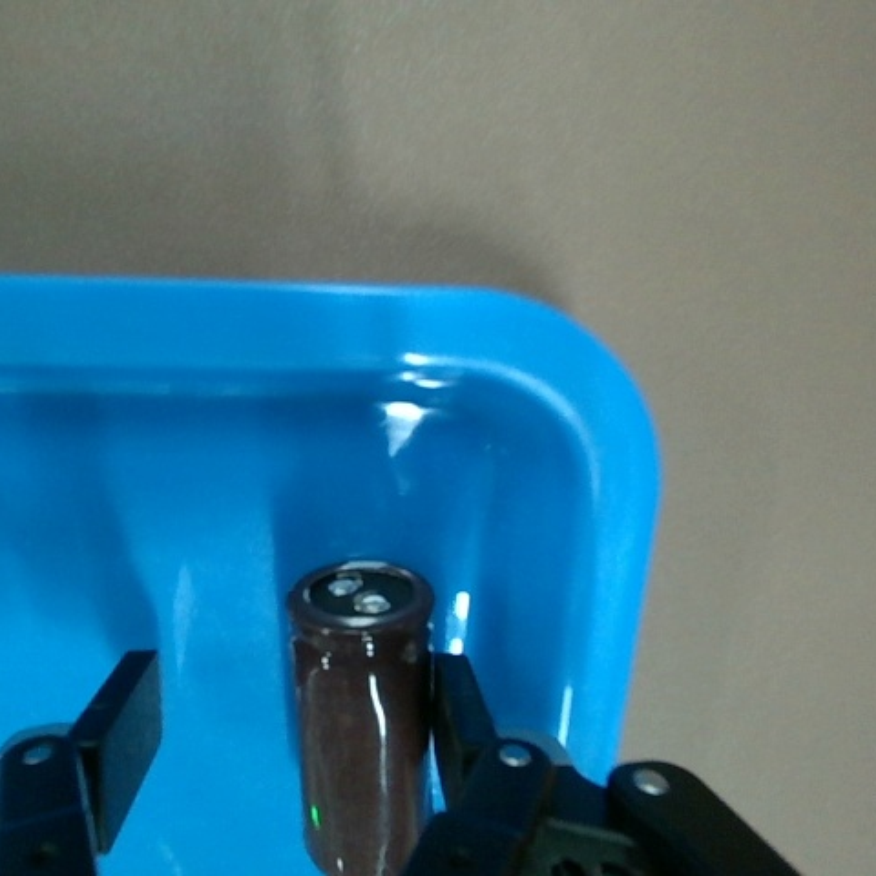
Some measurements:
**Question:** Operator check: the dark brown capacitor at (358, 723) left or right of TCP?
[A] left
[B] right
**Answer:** B

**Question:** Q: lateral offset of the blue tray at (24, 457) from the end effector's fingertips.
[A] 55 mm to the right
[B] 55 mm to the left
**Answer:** B

